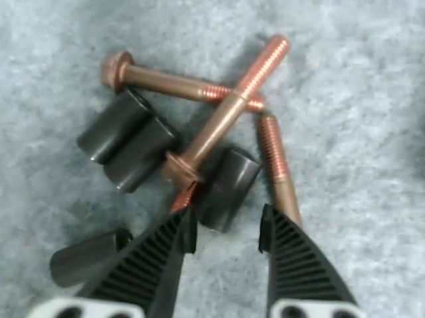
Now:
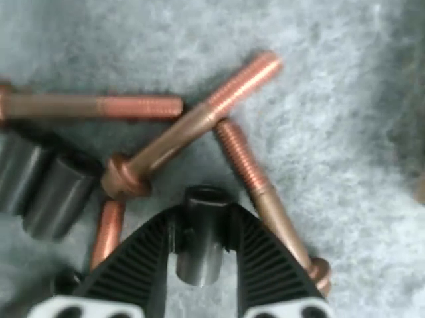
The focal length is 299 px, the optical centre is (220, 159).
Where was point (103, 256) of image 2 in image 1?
hidden
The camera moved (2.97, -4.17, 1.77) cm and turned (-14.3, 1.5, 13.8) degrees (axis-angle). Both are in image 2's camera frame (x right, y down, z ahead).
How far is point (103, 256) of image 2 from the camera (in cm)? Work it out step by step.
Same point in image 1: hidden, so can't triangulate
Depth by eye ≈ 12.3 cm
